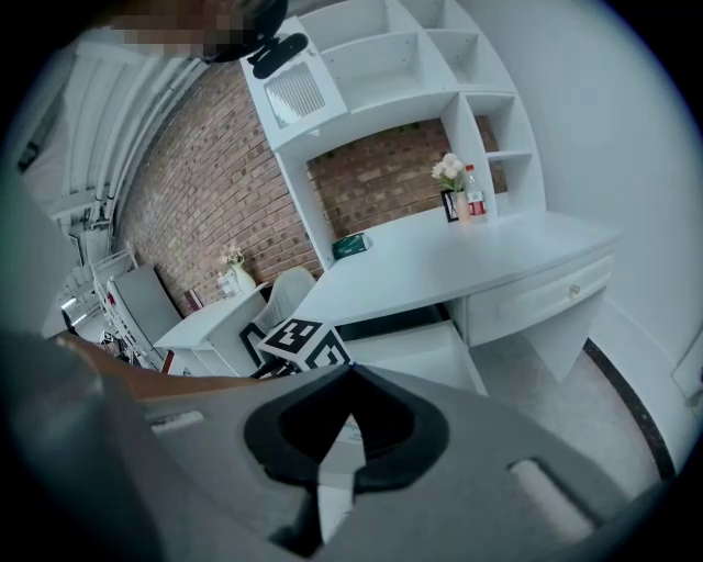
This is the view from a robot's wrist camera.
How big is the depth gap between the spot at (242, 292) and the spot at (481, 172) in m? The gap is 0.568 m.
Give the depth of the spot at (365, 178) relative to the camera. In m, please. Around 0.774 m.
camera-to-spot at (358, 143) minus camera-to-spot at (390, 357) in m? It's 0.282 m farther away.
